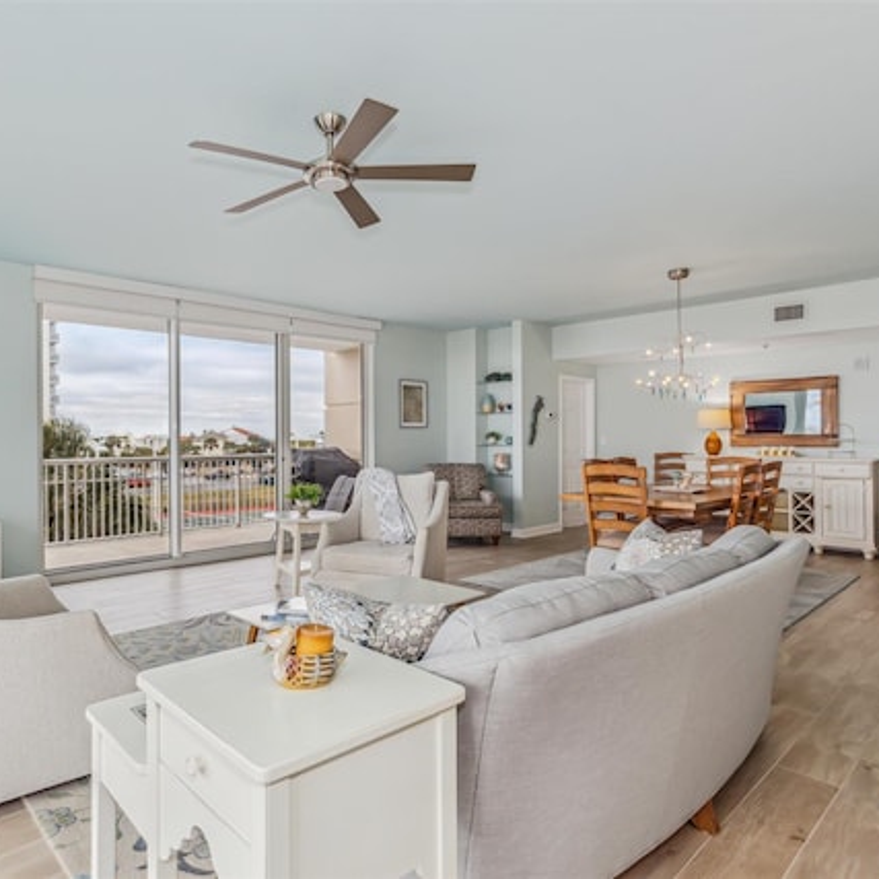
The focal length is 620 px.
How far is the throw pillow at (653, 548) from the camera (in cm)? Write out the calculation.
Endpoints: (615, 557), (702, 532)
Real span ≈ 35.3 cm
Span in pixels = √((702 − 615)² + (557 − 532)²) = 91 px
Distance = focal length × real span ÷ span in pixels = 620 × 35.3 ÷ 91 = 240.5 cm
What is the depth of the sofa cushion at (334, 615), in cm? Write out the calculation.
Endpoints: (304, 598), (374, 620)
Real span ≈ 19.2 cm
Span in pixels = √((374 − 304)² + (620 − 598)²) = 73 px
Distance = focal length × real span ÷ span in pixels = 620 × 19.2 ÷ 73 = 163.1 cm
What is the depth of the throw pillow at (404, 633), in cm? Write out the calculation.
Endpoints: (374, 622), (445, 621)
Real span ≈ 17.0 cm
Span in pixels = √((445 − 374)² + (622 − 621)²) = 71 px
Distance = focal length × real span ÷ span in pixels = 620 × 17.0 ÷ 71 = 148.5 cm
